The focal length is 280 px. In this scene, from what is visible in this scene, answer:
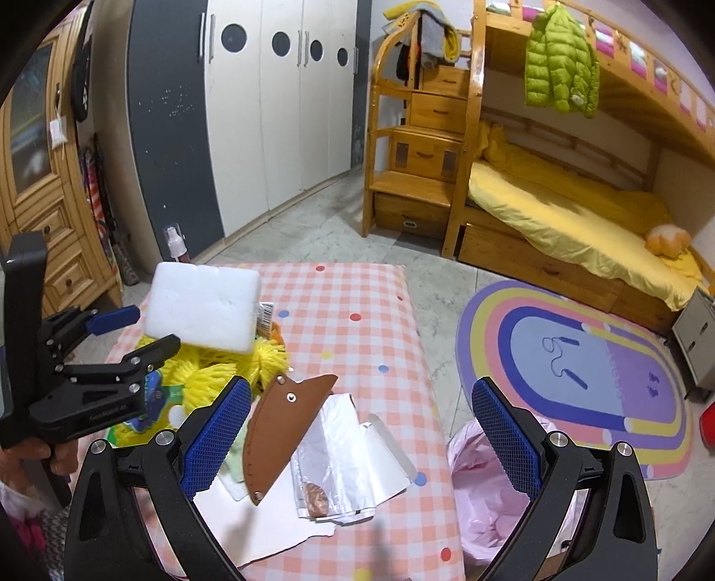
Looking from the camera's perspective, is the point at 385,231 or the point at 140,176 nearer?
the point at 140,176

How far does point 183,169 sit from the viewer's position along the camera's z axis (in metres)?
0.87

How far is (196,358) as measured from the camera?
0.20 meters

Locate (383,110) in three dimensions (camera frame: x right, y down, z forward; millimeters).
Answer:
(208, -1814, 2115)

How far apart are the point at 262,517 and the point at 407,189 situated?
1.34 m

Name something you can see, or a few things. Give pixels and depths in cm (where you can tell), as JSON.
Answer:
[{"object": "pink bag", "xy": [487, 487]}, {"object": "pink checked tablecloth", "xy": [358, 304], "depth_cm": 38.5}, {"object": "brown leather sheath", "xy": [277, 429], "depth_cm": 21.0}, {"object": "rainbow rug", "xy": [581, 371], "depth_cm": 77.2}]

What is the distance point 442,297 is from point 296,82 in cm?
150.4

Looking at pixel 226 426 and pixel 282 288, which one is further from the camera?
pixel 282 288

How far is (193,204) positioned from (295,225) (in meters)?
0.63

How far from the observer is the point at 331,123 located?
1.75 metres

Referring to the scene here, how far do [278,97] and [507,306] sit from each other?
5.236 ft

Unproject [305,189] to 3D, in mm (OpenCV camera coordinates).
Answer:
(-390, -807, 1797)

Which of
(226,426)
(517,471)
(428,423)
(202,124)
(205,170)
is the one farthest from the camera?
(205,170)

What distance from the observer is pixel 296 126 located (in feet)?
4.67

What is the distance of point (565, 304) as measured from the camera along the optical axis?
3.486ft

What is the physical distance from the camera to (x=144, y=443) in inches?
5.85

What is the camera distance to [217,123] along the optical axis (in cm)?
92.3

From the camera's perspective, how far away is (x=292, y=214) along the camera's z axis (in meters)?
1.63
